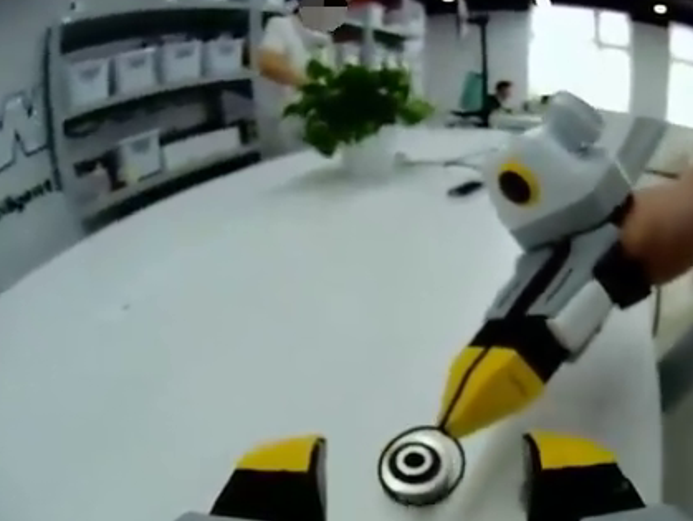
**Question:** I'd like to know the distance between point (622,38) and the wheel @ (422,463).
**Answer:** 561.7cm

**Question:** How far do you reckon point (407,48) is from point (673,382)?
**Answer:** 465.6cm

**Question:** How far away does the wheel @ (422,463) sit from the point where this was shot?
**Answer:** 17.1cm

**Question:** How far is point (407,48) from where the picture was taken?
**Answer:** 387.6cm

